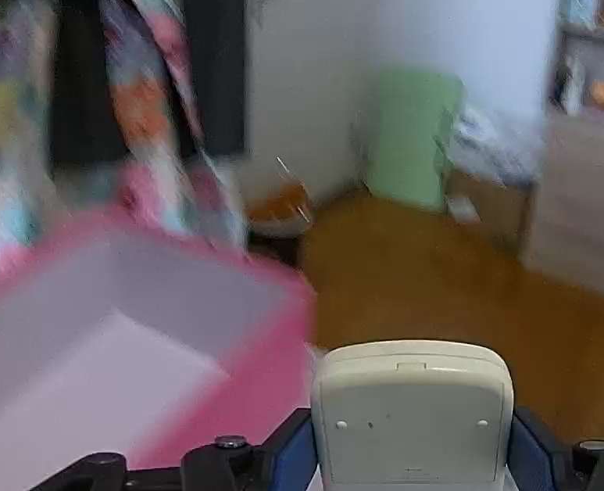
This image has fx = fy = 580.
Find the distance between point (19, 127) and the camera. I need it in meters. Roughly 0.88 meters.
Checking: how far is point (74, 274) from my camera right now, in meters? It's roughly 0.47 meters from the lens.
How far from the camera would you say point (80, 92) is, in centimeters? I'd say 102 centimeters.
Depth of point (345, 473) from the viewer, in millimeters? Close to 127 millimeters.
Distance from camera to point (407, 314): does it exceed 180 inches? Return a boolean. False
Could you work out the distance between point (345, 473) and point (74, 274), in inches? Roughly 16 inches.
